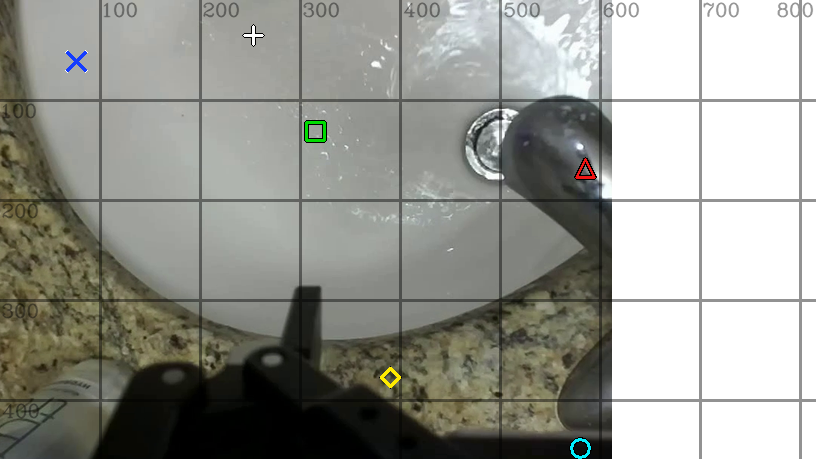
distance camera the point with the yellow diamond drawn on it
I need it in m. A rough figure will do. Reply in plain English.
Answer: The camera is 0.29 meters from the point with the yellow diamond drawn on it.
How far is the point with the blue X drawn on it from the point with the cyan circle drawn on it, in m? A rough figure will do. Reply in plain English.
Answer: It comes to 0.33 meters.
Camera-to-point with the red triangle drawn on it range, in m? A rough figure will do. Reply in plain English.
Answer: The point with the red triangle drawn on it sits about 0.18 meters away.
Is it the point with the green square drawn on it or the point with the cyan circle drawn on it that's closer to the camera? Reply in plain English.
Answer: It looks like the point with the cyan circle drawn on it is nearer.
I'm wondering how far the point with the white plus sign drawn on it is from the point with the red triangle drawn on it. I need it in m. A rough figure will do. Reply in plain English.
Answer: That's roughly 0.23 meters.
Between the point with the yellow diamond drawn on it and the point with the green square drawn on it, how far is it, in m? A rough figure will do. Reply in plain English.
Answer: approx 0.16 meters
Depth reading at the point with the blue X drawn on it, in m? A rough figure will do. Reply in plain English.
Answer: It's about 0.33 meters away.
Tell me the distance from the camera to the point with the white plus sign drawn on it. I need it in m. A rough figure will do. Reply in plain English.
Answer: About 0.35 meters from the camera.
